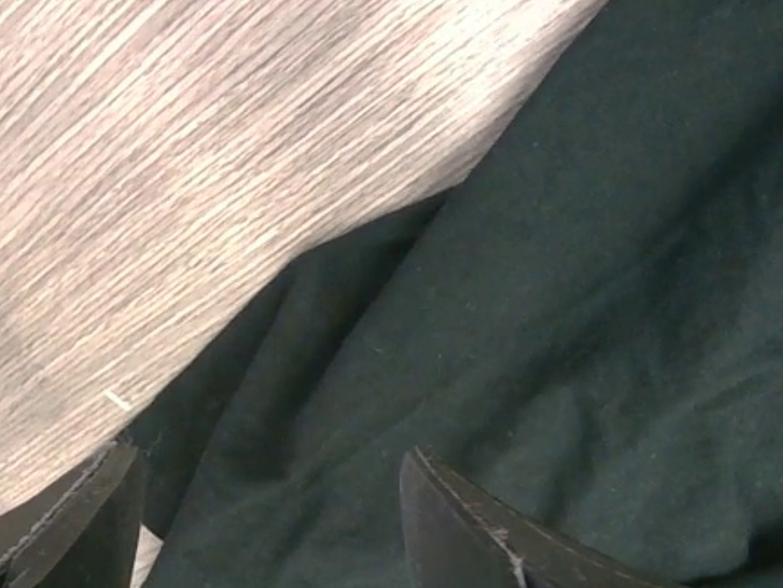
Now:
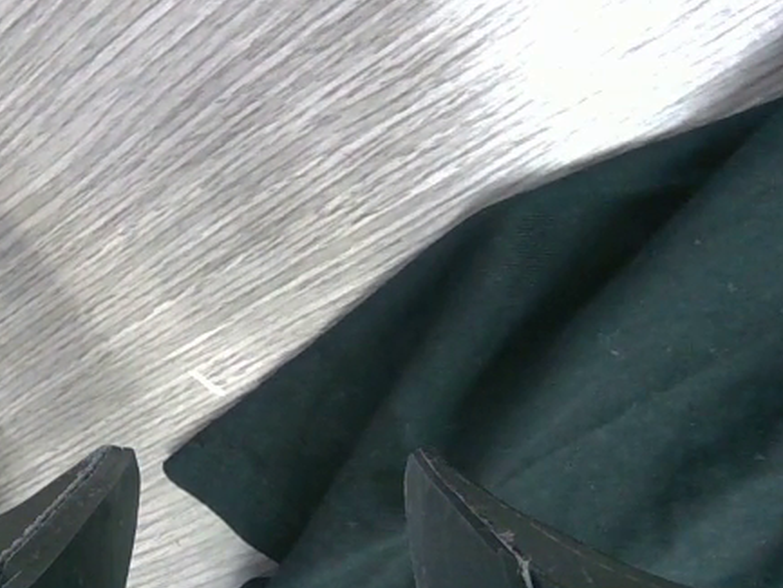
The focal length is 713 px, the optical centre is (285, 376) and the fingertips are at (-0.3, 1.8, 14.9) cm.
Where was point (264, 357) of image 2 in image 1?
[157, 377]
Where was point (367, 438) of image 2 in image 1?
[220, 425]
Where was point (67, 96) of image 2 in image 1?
[12, 190]
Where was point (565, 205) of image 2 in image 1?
[347, 251]
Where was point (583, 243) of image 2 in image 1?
[363, 278]
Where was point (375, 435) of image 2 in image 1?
[225, 422]
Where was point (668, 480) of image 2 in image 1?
[457, 460]
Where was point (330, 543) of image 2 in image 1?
[196, 510]
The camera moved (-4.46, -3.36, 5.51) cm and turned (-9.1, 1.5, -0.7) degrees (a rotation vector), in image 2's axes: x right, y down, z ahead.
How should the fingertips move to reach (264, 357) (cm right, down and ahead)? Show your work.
Same point in image 1: (157, 377)
Lens distortion: small
Without the rotation = (157, 377) rotated by (9.1, -1.5, 0.7) degrees = (137, 261)
Shift in x = 137 − 264 = -127 px
Pixels from centre = 137 − 285 = -148 px
Depth = (focal length × move right − pixels from centre × move ahead) ÷ shift = (713 × (-4.46) − (-148) × 5.51) ÷ (-127) = (-3179.98 − (-815.48)) ÷ (-127) = -2364.5 ÷ (-127) = 18.6 cm
Right of the camera = (x − centre x) × depth ÷ focal length = (264 − 285) × 18.6 ÷ 713 = -0.5 cm
Down from the camera = (y − centre y) × depth ÷ focal length = (357 − 376) × 18.6 ÷ 713 = -0.5 cm
From the fingertips = (right, down, depth) − fingertips = (-0.5, -0.5, 18.6) − (-0.3, 1.8, 14.9) = (-0.2, -2.3, 3.7) cm
Between the fingers? no
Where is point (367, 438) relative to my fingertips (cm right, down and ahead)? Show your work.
Same point in image 1: (220, 425)
Lens distortion: small
Without the rotation = (220, 425) rotated by (9.1, -1.5, 0.7) degrees = (201, 311)
Shift in x = 201 − 367 = -166 px
Pixels from centre = 201 − 285 = -84 px
Depth = (focal length × move right − pixels from centre × move ahead) ÷ shift = (713 × (-4.46) − (-84) × 5.51) ÷ (-166) = (-3179.98 − (-462.84)) ÷ (-166) = -2717.14 ÷ (-166) = 16.4 cm
Right of the camera = (x − centre x) × depth ÷ focal length = (367 − 285) × 16.4 ÷ 713 = 1.9 cm
Down from the camera = (y − centre y) × depth ÷ focal length = (438 − 376) × 16.4 ÷ 713 = 1.4 cm
From the fingertips = (right, down, depth) − fingertips = (1.9, 1.4, 16.4) − (-0.3, 1.8, 14.9) = (2.2, -0.4, 1.5) cm
Between the fingers? maybe
